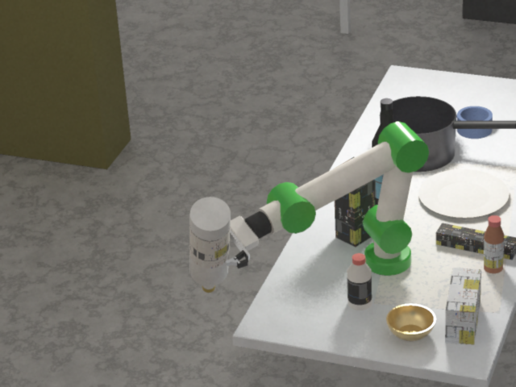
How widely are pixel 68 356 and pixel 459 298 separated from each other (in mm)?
1575

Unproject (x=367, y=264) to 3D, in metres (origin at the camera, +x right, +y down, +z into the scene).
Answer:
(0.258, 0.167, 3.846)

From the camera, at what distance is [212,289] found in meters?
3.765

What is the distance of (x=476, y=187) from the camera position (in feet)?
13.535

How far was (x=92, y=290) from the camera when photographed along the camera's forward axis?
505.3 centimetres

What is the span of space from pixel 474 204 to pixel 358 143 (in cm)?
42.9

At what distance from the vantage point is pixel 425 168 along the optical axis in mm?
4204

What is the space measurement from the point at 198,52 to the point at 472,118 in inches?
85.07

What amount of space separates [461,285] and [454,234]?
29.4 centimetres

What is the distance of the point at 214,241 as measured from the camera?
3533 millimetres

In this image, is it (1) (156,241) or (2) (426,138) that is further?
(1) (156,241)

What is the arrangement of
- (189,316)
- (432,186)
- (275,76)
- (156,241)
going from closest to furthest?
(432,186), (189,316), (156,241), (275,76)

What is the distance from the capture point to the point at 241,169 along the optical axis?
5610mm

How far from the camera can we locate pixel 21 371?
4732 millimetres

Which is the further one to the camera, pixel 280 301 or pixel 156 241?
pixel 156 241

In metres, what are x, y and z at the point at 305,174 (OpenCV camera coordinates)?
(0.164, -0.065, 5.561)

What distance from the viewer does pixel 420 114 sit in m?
4.337
